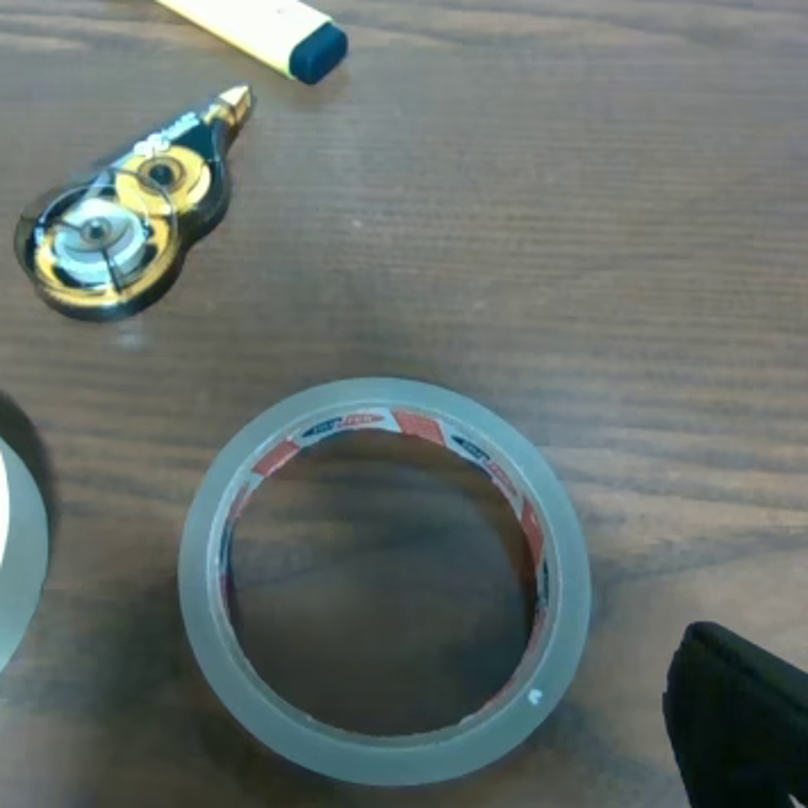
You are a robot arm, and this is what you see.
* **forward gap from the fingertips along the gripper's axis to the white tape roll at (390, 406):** 9.6 cm
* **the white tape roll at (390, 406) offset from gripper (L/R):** right 1.8 cm
